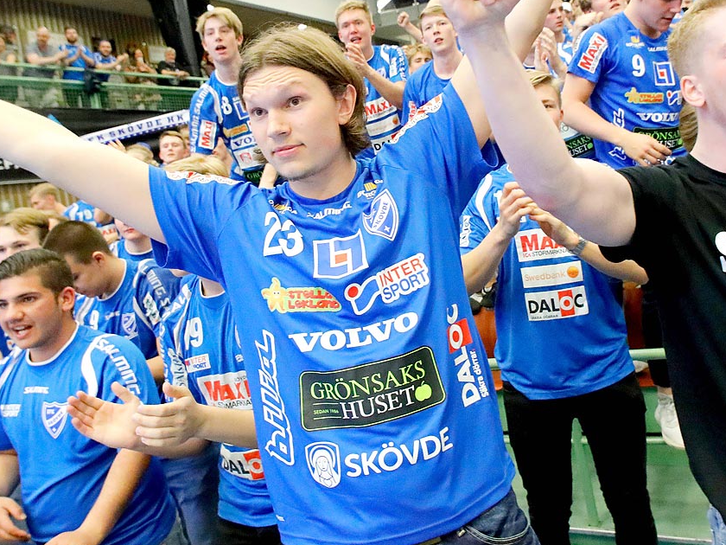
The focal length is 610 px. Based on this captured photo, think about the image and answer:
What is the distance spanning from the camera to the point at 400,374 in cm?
129

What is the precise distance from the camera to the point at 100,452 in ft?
7.66

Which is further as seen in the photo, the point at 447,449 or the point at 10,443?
the point at 10,443

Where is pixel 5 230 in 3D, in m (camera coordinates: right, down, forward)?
(-2.00, -0.28, 3.67)

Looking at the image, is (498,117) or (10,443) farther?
(10,443)

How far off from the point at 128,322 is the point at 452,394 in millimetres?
2300

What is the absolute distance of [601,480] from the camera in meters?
2.26

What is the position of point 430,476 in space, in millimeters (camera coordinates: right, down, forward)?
(147, 396, 1287)

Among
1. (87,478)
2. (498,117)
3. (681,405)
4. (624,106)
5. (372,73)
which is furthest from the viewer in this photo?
(372,73)

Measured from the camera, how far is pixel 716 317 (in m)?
1.20

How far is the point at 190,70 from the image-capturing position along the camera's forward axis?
41.4ft

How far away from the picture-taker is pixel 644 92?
2880mm

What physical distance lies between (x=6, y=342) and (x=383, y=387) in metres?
2.71

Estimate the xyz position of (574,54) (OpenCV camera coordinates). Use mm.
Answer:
(1123, -1153, 2969)

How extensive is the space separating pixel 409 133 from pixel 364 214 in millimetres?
266

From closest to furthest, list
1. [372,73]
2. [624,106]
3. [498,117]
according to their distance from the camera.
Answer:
[498,117] < [624,106] < [372,73]

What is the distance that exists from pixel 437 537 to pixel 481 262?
0.88m

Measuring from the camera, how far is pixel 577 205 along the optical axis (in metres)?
1.10

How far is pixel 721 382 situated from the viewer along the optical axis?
3.97 ft

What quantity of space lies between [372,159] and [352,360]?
0.52m

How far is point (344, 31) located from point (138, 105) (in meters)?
7.73

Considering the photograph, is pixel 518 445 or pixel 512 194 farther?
pixel 518 445

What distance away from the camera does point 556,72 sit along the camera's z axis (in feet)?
13.6
